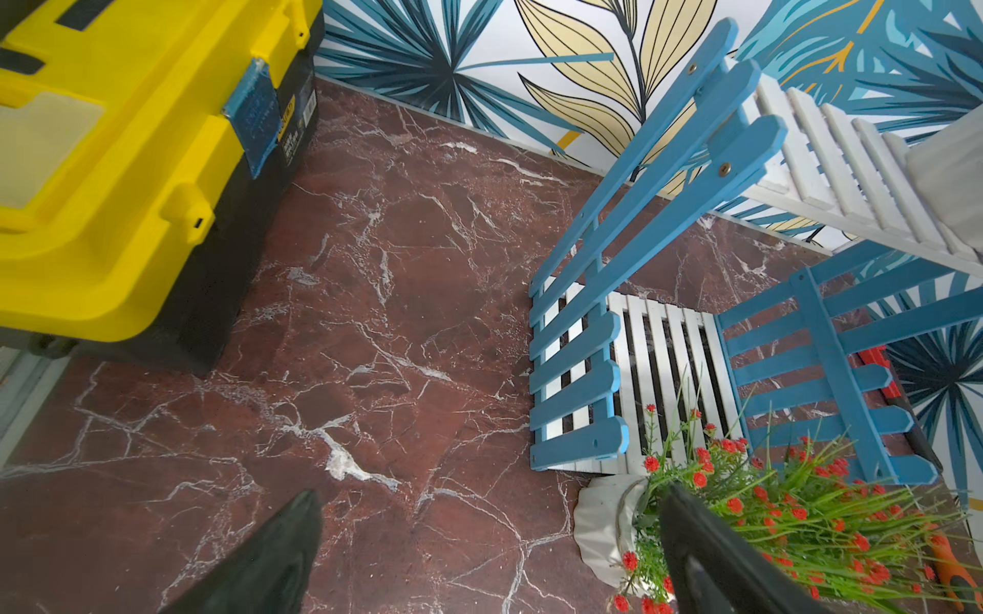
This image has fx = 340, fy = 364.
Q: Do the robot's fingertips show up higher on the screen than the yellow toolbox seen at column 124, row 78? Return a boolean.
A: False
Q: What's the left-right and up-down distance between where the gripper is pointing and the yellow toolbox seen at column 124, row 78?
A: Left: 21.0 cm, then up: 10.8 cm
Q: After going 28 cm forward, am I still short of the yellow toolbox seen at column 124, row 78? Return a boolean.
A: False
